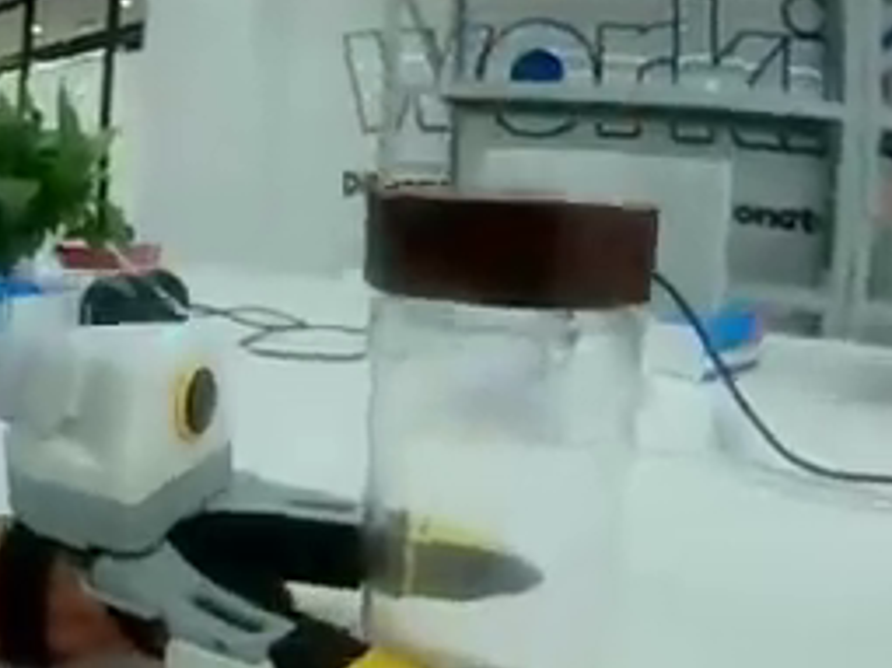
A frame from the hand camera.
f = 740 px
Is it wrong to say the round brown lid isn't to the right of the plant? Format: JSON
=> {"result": "yes"}
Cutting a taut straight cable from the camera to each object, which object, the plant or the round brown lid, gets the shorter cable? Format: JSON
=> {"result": "the round brown lid"}
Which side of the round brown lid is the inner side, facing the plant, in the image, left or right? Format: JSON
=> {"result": "left"}
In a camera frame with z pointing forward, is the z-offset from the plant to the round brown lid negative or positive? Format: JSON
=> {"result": "negative"}
